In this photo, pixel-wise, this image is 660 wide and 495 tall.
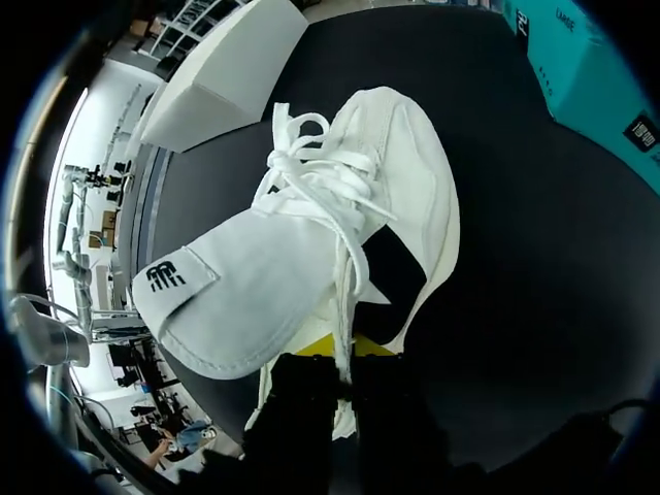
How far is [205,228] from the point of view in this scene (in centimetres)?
32.8

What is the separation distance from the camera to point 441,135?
0.575ft

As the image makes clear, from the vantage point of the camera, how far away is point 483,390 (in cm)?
14.8

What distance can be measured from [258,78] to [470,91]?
0.30 metres

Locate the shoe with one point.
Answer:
(310, 237)

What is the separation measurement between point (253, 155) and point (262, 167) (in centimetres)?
3.8

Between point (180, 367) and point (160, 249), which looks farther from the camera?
point (160, 249)

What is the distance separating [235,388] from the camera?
29.3 centimetres

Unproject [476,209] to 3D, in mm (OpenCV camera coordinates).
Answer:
(116, -39, 163)

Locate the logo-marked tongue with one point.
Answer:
[207, 299]

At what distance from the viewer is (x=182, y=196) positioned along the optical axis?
393 mm

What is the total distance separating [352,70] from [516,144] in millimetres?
229

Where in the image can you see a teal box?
[593,84]

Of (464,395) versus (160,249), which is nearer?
(464,395)

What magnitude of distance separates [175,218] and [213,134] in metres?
0.23

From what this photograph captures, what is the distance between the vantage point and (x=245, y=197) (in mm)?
281

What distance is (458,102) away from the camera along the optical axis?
16.6 centimetres

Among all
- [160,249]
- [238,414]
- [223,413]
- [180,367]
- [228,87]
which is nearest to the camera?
[228,87]

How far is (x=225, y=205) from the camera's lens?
304 mm

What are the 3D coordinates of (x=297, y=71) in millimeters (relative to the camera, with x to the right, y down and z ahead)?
(-81, -305, 261)
